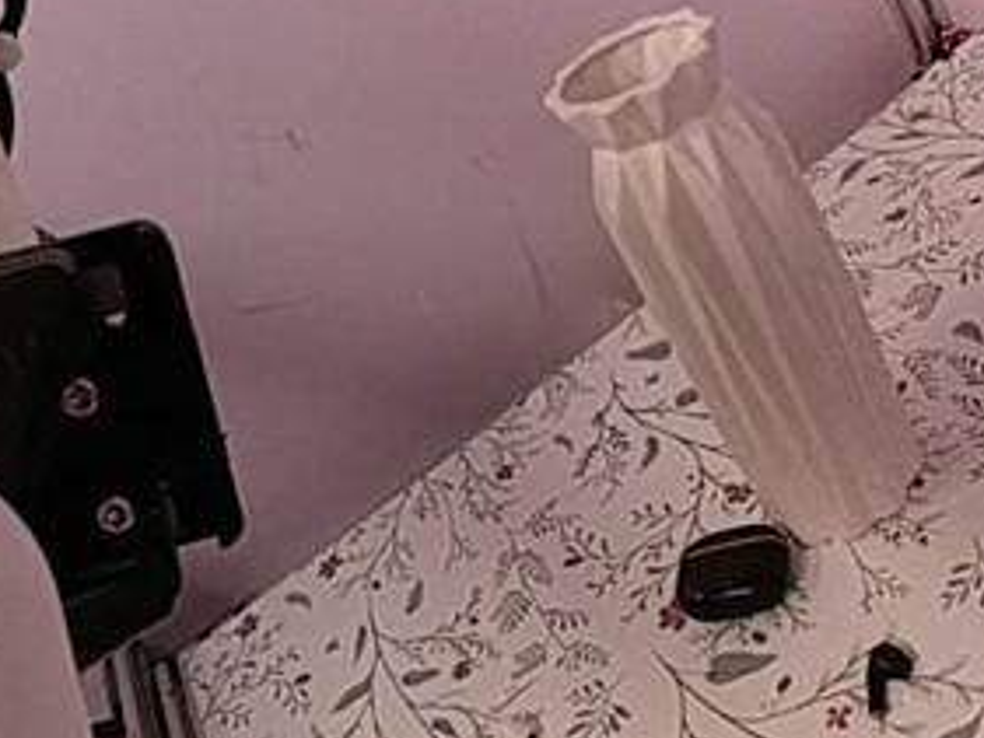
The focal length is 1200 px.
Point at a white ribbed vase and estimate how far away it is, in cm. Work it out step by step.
Position in the image: (740, 292)
Edges: (655, 324), (831, 237)
Size in pixels = √((831 − 655)² + (324 − 237)²) = 196 px
Real size ≈ 7.8 cm
Distance = focal length × real size ÷ size in pixels = 1200 × 7.8 ÷ 196 = 47.8 cm
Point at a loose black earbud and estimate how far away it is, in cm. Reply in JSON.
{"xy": [887, 673], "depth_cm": 43.9}
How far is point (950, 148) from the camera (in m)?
0.697
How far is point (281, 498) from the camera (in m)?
0.790
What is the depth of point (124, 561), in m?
0.190
